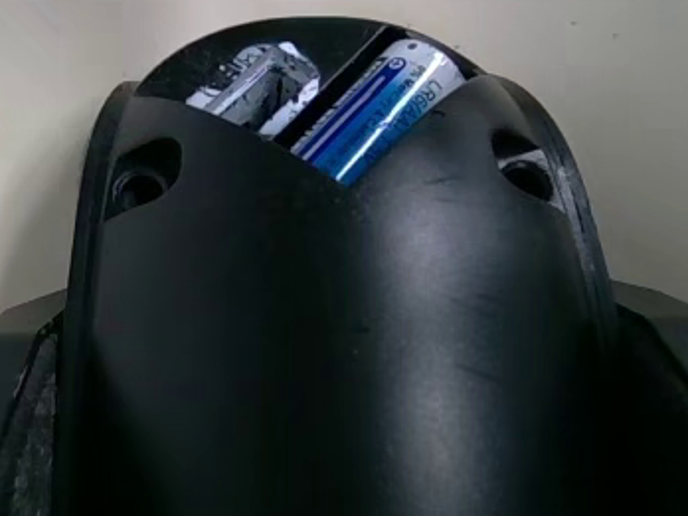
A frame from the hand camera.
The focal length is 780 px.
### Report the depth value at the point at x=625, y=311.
Its depth is about 8.9 centimeters.

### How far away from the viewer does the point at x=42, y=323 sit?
Close to 7.9 centimeters.

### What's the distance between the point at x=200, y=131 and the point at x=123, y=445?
I'd say 3.8 centimeters.

